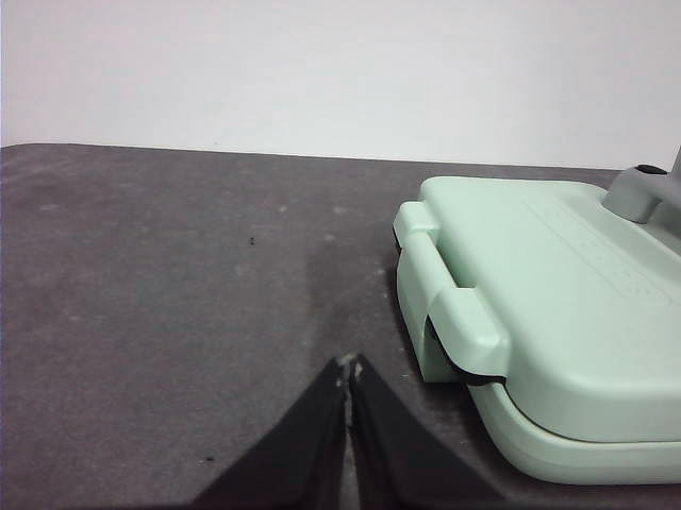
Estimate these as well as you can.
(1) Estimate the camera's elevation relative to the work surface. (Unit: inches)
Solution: The camera is at 8 inches.
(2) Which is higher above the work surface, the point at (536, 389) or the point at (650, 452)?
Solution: It's the point at (536, 389).
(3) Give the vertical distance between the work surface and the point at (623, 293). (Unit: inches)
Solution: It's 3 inches up.
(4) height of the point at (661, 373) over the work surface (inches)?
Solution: Its height is 3 inches.
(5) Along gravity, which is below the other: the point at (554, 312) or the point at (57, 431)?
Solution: It's the point at (57, 431).
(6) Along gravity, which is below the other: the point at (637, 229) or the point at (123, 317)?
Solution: The point at (123, 317) is lower.
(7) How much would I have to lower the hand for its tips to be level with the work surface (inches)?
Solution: I'd estimate 5 inches.
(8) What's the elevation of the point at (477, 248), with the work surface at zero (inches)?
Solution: Its height is 3 inches.
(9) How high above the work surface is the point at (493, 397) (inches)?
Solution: Its height is 2 inches.
